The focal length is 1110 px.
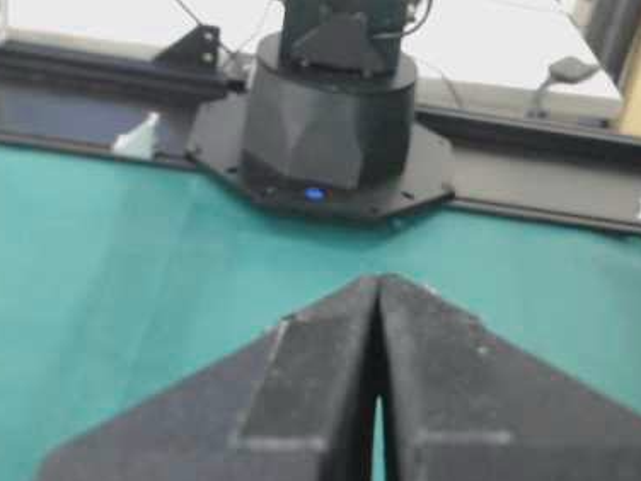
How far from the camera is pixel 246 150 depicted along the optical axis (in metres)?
0.73

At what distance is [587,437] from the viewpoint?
3.61 inches

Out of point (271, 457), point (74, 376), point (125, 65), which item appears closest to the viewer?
point (271, 457)

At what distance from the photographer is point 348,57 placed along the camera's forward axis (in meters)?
0.68

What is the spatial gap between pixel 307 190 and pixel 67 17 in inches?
18.75

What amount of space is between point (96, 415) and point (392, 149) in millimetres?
281

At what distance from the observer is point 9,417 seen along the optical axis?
0.51 m

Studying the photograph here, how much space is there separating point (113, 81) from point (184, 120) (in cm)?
6.7

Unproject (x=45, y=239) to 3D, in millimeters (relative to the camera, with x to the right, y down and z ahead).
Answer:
(-155, 0, 636)

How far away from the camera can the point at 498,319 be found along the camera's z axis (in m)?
0.64

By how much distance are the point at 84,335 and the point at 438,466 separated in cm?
49.7

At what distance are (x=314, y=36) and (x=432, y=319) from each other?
1.826ft

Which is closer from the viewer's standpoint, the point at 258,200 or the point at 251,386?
the point at 251,386

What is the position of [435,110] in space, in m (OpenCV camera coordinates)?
(0.086, -0.097, 0.827)

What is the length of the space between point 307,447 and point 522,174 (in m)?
0.71

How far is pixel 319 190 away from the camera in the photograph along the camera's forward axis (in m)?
0.70

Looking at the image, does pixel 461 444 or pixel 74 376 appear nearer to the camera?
pixel 461 444

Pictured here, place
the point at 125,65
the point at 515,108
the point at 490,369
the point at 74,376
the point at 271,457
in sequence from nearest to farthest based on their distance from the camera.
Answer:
the point at 271,457
the point at 490,369
the point at 74,376
the point at 125,65
the point at 515,108

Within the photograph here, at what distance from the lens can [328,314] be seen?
0.450ft

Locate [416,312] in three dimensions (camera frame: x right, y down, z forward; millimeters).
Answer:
(12, 9, 133)

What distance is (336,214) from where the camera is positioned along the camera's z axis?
683mm

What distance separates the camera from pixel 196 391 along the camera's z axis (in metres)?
0.11
